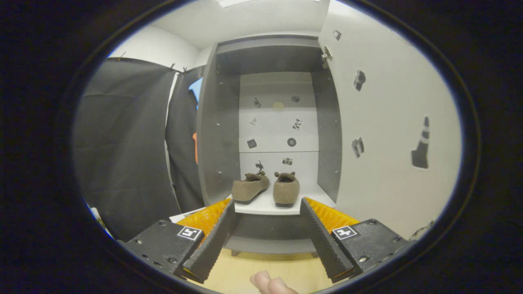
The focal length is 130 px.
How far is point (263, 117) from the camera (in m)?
0.566
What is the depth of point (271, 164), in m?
0.564
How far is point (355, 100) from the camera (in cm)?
19.0
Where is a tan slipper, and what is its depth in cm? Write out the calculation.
Location: (286, 192)
Edge pixels: (273, 189), (299, 189)
Apparent span = 299 - 273 = 26 px
Physical span: about 7.1 cm
Distance from the camera = focal length * physical span / apparent span = 130 * 7.1 / 26 = 35.5 cm
